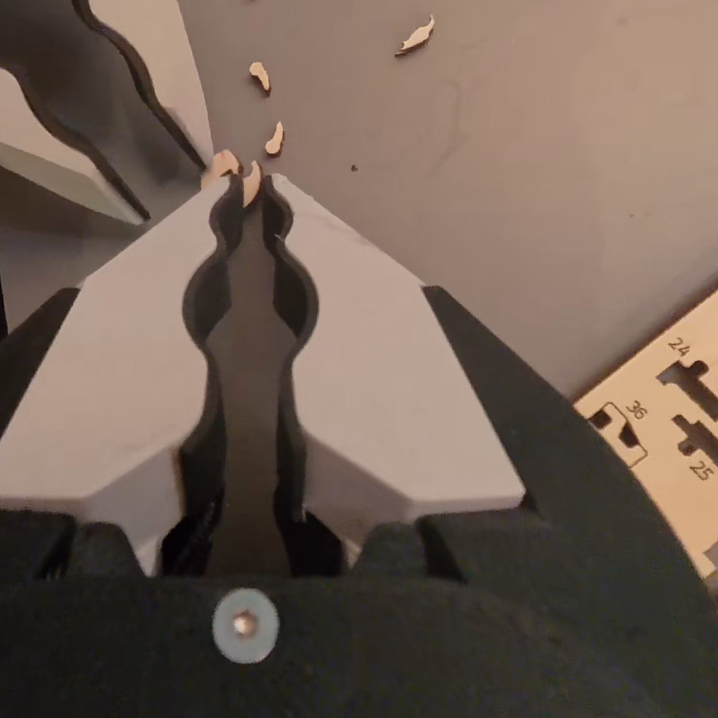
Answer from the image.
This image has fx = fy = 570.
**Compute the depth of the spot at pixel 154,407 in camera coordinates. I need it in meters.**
approx. 0.073 m

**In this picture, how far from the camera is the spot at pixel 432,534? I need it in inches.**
approx. 2.7 in

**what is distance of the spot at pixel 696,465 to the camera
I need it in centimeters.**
approx. 14.4 cm

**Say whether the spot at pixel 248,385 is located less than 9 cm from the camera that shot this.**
no

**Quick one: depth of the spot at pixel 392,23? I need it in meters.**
approx. 0.147 m

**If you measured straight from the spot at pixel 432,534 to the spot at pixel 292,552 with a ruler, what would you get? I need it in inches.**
approx. 3.7 in

